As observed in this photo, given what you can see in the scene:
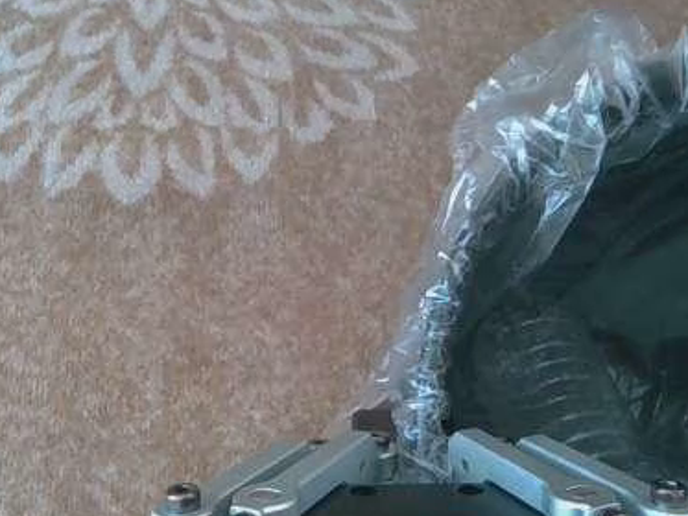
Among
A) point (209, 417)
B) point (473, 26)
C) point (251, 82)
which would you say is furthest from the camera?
point (473, 26)

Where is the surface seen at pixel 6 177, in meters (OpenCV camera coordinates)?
(-0.226, -0.054, 0.493)

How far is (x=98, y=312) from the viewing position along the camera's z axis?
0.459 meters

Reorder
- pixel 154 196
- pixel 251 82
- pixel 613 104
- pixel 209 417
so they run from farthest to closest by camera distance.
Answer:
pixel 251 82 → pixel 154 196 → pixel 209 417 → pixel 613 104

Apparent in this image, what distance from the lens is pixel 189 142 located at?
20.46 inches

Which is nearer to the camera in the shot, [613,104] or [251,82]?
[613,104]

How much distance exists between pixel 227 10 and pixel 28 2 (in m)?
0.151

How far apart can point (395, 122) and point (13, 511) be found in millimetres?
358

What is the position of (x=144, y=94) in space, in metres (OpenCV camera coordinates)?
(-0.145, -0.119, 0.534)

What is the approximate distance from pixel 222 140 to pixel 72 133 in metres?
0.103

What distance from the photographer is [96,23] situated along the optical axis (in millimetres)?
558

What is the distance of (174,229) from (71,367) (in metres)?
0.110

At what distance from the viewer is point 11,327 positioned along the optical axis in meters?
0.449

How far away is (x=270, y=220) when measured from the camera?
1.640 feet

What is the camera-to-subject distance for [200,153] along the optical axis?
517 millimetres

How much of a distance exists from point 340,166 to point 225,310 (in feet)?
0.445

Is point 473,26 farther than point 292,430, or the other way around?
point 473,26

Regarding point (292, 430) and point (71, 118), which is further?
point (71, 118)

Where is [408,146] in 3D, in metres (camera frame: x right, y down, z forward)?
(0.048, -0.083, 0.539)

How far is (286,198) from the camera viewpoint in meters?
0.508

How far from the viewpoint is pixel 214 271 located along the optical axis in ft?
1.571

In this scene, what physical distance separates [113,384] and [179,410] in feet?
0.141

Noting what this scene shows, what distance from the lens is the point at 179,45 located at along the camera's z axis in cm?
55.7
